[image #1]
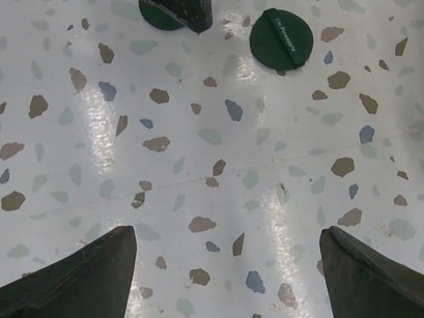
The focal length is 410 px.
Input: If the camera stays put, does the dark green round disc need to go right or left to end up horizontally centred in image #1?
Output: left
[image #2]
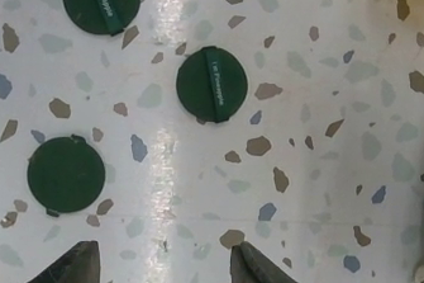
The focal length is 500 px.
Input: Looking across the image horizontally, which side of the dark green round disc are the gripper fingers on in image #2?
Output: right
